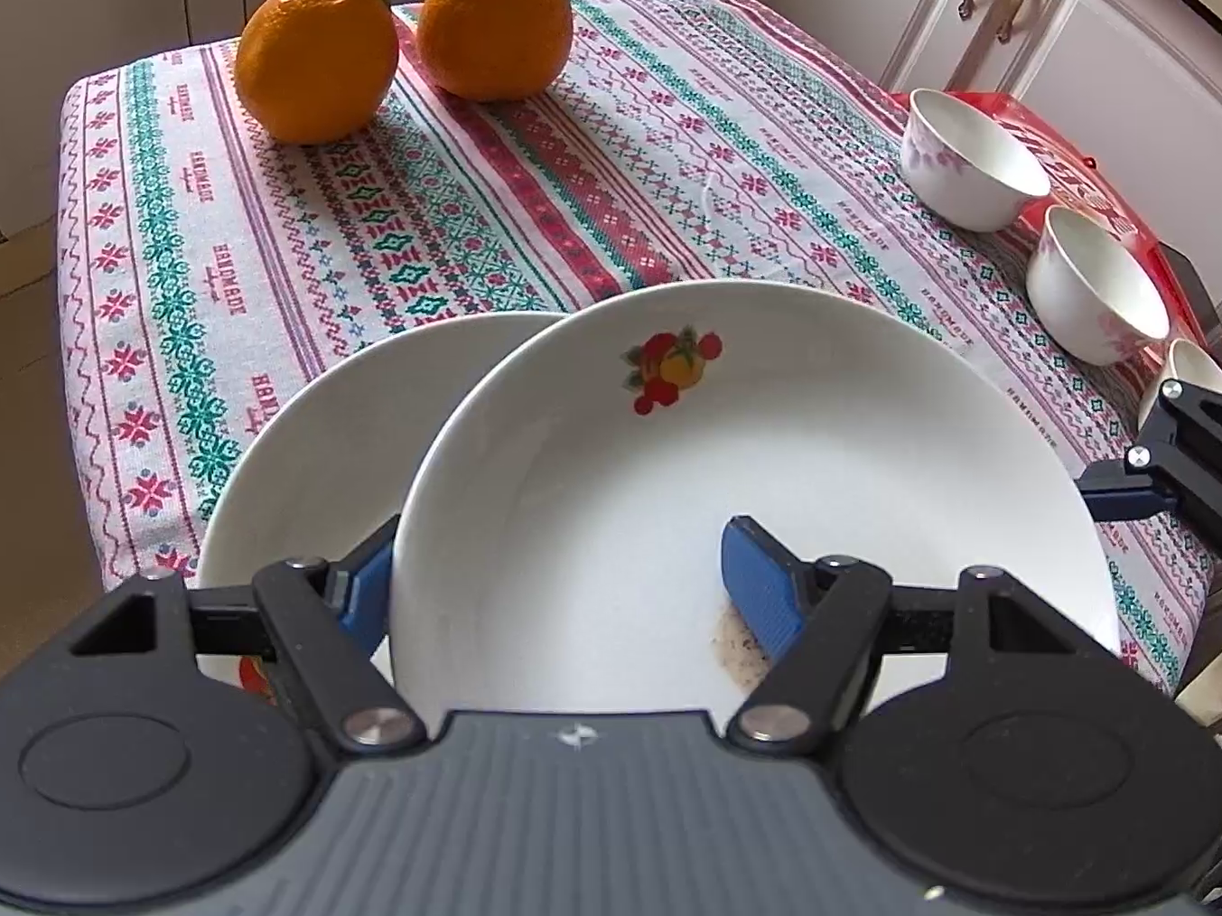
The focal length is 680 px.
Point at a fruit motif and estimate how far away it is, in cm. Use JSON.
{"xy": [666, 362], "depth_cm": 16.7}
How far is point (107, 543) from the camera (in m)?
0.17
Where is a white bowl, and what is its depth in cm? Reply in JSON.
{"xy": [963, 163], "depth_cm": 32.7}
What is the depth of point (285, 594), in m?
0.09
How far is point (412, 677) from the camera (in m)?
0.11
